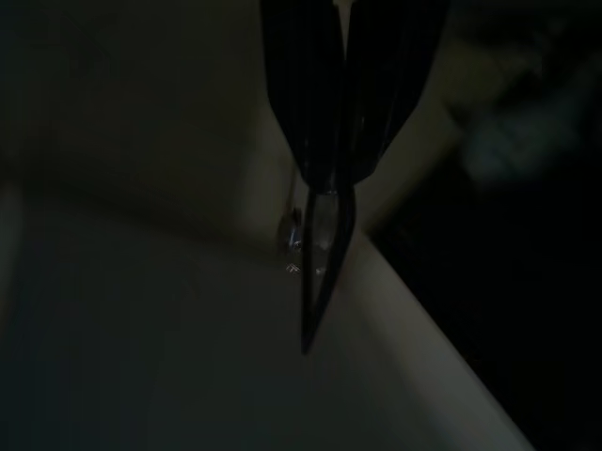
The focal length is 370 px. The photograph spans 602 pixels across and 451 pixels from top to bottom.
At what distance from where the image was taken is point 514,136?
93.5 cm

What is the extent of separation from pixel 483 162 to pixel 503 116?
124 mm

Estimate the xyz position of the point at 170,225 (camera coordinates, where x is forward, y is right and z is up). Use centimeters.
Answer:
(88.0, -30.6, 1.3)

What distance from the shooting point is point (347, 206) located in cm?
10.0

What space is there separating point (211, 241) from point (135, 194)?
0.672 ft

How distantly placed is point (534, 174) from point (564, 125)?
0.133 metres

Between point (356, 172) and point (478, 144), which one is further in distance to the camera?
point (478, 144)

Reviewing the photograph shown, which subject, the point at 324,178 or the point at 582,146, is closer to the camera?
the point at 324,178

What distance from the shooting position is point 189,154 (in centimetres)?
89.1

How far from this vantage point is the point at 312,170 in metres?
0.090

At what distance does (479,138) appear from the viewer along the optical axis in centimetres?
97.3

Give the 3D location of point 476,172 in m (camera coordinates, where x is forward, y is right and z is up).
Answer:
(1.009, 0.481, 0.162)

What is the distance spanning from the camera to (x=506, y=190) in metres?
1.039

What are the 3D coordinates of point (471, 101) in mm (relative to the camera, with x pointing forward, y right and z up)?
(964, 448, 339)

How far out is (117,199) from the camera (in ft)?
2.860

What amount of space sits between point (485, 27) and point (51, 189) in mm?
1054

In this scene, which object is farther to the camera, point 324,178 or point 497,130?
point 497,130

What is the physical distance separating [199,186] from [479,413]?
938 millimetres

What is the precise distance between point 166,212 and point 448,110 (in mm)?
790

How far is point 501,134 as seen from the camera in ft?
3.101

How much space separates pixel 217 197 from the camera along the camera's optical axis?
1004 mm
